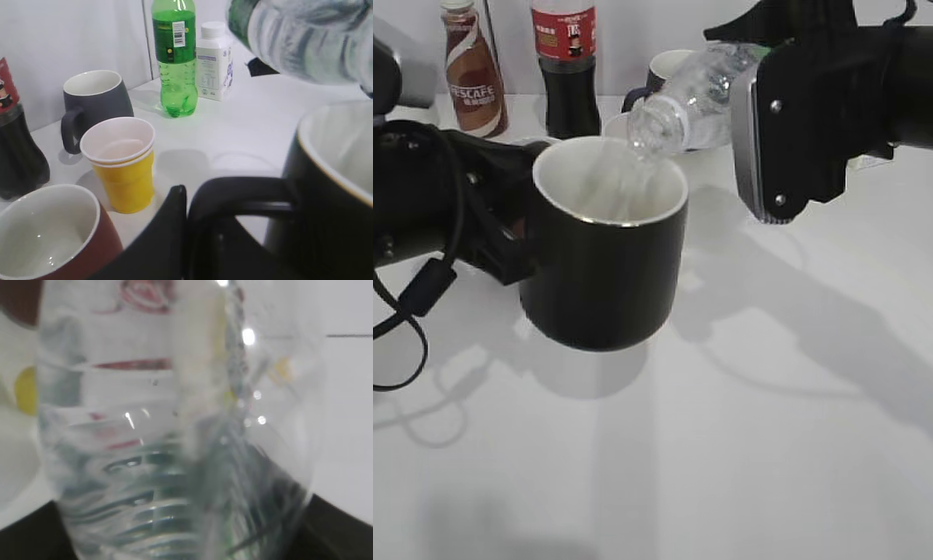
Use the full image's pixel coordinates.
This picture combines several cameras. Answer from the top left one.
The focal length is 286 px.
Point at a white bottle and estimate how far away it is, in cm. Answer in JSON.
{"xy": [213, 60], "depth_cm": 50.5}
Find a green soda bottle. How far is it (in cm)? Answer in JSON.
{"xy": [175, 56], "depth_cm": 42.7}
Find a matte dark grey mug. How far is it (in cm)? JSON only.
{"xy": [92, 105], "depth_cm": 37.1}
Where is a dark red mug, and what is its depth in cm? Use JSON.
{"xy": [52, 240], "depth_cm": 24.7}
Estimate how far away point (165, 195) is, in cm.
33.3
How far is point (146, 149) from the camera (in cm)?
27.3
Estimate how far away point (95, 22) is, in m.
0.487
